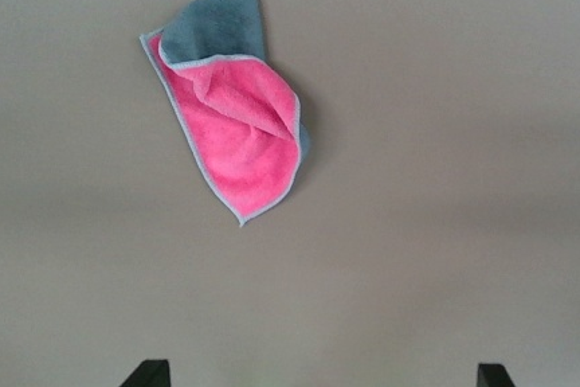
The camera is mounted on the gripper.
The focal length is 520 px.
Length of the towel? Answer: 223 mm or so.
